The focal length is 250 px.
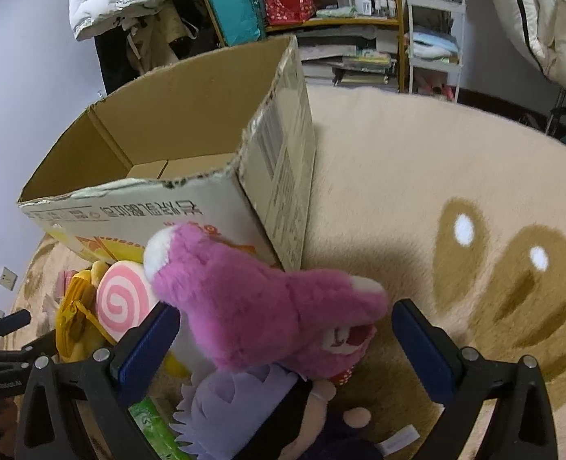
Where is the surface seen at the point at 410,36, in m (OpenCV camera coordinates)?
(0.413, -0.633, 0.556)

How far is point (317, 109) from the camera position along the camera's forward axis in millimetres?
282

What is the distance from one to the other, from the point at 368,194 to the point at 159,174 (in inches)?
8.88

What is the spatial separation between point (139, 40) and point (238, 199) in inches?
41.89

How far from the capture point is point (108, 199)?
0.294 ft

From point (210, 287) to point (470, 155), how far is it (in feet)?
0.843

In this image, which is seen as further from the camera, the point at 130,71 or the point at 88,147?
the point at 130,71

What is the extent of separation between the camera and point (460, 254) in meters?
0.145

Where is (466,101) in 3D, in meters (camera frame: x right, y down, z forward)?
(0.878, -0.615, 0.850)

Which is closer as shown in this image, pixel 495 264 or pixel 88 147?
pixel 495 264

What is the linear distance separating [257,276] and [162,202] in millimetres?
45

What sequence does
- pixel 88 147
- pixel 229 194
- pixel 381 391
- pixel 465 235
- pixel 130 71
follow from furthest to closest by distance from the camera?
pixel 130 71 > pixel 88 147 > pixel 465 235 > pixel 381 391 > pixel 229 194

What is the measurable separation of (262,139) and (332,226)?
0.111 meters

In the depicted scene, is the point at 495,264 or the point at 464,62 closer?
the point at 495,264

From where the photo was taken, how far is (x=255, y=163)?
0.269ft

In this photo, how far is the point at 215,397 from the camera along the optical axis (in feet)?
0.299

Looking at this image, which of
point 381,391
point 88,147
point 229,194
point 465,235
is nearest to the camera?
point 229,194

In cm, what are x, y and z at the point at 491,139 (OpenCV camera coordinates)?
(23.7, -10.3, 19.9)

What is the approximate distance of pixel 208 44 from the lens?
0.842 meters

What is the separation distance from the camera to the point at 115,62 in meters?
0.652

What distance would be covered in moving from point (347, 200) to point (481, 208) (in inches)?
4.65

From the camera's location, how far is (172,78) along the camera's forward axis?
17.7cm

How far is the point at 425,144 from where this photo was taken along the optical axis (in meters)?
0.212
